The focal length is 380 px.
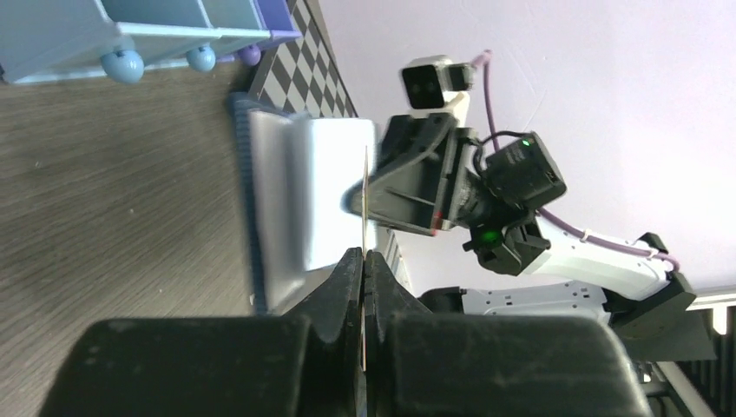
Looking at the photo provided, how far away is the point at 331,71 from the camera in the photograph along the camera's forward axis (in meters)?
0.61

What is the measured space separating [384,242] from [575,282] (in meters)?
0.38

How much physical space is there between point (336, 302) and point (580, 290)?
53.7 cm

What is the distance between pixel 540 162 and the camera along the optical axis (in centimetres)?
34.1

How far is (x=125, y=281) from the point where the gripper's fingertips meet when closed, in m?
0.15

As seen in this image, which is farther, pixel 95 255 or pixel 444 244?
pixel 444 244

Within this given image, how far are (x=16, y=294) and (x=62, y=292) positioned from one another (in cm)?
1.9

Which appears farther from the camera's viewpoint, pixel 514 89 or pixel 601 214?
pixel 601 214

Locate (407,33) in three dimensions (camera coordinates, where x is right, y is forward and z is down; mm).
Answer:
(75, 714, -336)

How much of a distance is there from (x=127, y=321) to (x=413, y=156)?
0.27 meters

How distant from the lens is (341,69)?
75.7 cm

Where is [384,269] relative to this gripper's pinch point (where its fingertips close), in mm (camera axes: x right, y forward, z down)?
(8, -33, 0)

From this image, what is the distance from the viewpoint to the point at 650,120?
70.5cm

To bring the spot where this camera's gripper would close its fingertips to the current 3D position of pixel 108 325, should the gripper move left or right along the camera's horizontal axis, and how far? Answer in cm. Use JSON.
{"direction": "left", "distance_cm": 2.1}

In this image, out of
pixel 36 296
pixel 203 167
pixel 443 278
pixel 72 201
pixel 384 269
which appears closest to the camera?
pixel 384 269

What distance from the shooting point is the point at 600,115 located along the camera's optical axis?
0.71m

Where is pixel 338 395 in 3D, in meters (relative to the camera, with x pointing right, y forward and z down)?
(-0.005, 0.058, 0.029)

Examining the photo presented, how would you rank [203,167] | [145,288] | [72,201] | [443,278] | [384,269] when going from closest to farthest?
[384,269]
[72,201]
[145,288]
[203,167]
[443,278]

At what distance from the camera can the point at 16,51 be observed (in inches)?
6.63

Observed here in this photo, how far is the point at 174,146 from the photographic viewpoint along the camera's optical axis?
274mm

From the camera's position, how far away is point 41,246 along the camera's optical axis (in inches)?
6.95

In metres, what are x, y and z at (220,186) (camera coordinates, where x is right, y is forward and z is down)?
(-0.125, 0.315, -0.019)

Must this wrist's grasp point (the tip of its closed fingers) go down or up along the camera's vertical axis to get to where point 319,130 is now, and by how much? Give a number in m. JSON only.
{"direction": "up", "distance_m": 0.068}

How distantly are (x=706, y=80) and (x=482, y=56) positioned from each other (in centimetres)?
39.7

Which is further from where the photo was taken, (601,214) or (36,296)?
(601,214)

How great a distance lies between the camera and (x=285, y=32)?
0.33 m

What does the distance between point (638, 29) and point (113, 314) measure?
849mm
